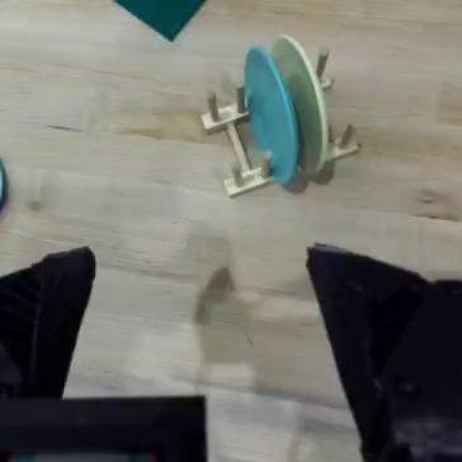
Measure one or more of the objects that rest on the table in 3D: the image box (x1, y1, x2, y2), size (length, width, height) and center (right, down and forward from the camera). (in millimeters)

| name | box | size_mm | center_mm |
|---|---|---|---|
| light blue plate | [244, 47, 299, 185] | [104, 25, 116] | [33, -90, 401] |

